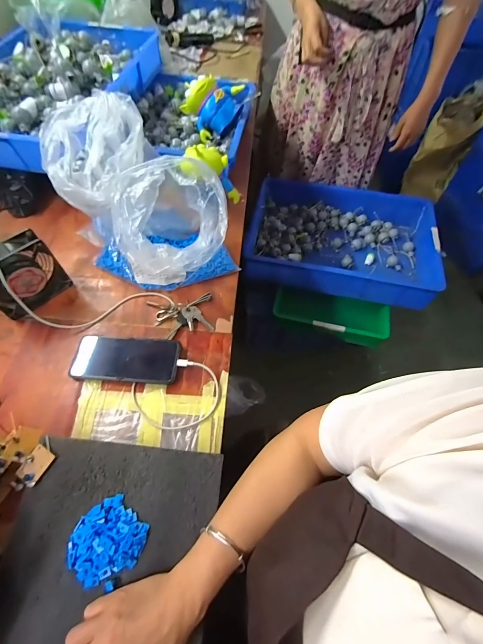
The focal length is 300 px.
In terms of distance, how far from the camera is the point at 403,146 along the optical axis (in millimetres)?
965

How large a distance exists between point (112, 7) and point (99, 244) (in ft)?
3.004

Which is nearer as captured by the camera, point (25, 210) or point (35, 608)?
point (35, 608)

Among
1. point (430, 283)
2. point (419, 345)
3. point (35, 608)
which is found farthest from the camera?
point (419, 345)

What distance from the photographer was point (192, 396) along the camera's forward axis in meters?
0.476

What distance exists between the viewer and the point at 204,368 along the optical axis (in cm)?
49.7

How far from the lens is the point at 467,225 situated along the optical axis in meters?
1.529

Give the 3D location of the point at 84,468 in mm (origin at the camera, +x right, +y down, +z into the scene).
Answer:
(-210, 196, 399)

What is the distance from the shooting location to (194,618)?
1.040 ft

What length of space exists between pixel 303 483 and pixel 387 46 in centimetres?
114.2

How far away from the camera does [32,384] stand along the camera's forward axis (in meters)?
0.482

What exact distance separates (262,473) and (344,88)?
1.074 m

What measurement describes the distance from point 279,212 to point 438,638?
116.5cm

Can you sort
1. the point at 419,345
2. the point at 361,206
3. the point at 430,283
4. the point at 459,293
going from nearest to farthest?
1. the point at 430,283
2. the point at 361,206
3. the point at 419,345
4. the point at 459,293

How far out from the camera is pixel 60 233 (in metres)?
0.666

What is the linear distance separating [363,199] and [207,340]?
945 mm

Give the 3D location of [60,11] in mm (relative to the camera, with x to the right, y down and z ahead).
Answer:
(-539, -927, 890)

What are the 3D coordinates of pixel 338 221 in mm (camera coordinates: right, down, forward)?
(371, -387, 1144)

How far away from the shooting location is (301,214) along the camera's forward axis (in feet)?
3.702

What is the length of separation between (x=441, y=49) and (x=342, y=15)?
0.298 m

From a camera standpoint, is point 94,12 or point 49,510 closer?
point 49,510

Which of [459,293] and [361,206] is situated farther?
[459,293]

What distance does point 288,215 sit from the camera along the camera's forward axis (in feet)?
3.690
